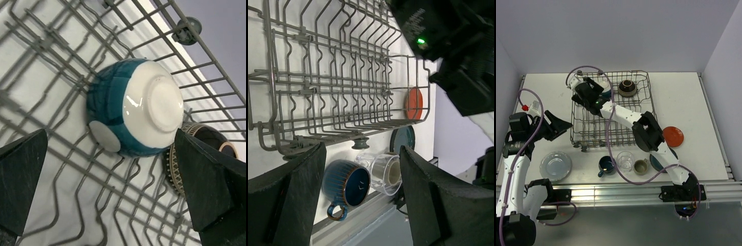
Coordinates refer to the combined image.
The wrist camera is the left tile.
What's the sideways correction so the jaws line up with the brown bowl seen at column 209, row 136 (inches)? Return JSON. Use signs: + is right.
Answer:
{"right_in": 5.0}
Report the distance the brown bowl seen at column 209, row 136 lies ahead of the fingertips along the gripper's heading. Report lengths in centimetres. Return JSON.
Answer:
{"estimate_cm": 8.1}
